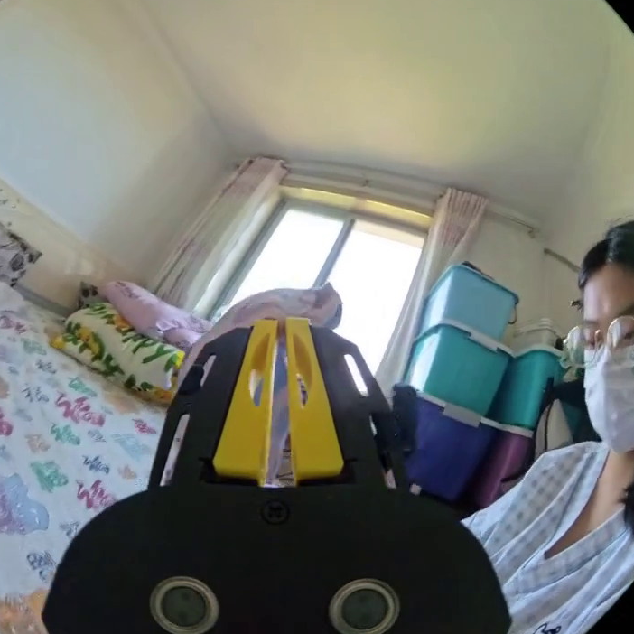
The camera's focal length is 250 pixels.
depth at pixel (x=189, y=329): 1.703 meters
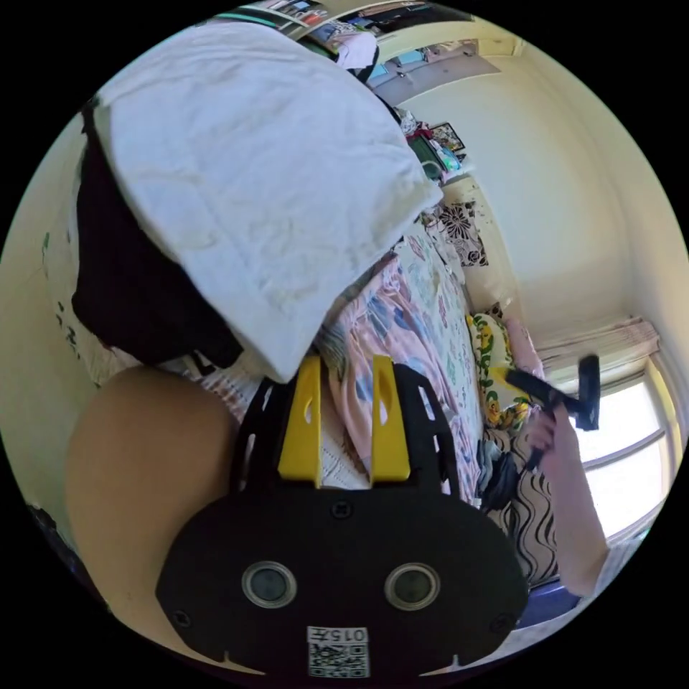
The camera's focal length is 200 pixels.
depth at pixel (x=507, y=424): 1.395 meters
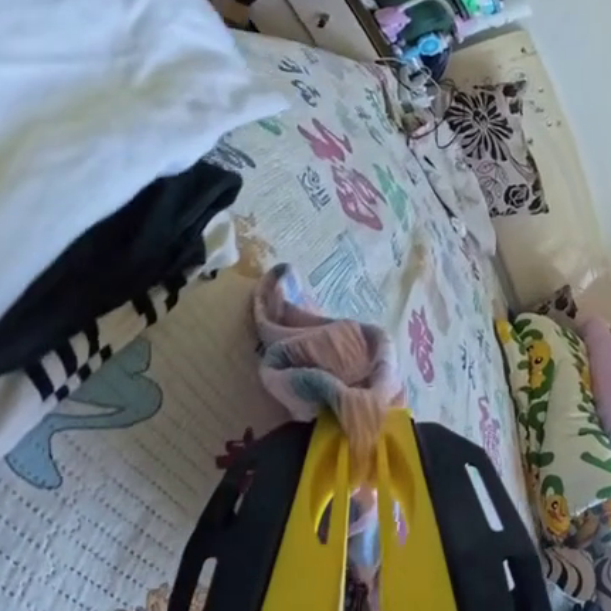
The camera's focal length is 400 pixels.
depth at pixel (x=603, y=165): 1.855 meters
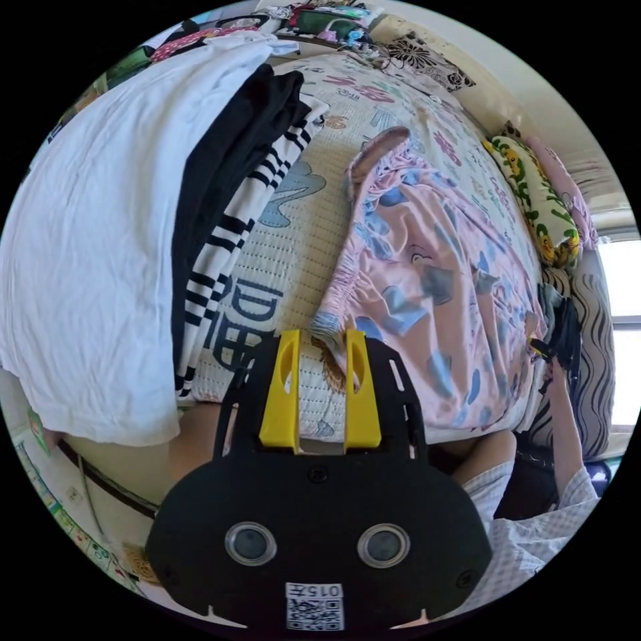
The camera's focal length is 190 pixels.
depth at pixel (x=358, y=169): 0.225 meters
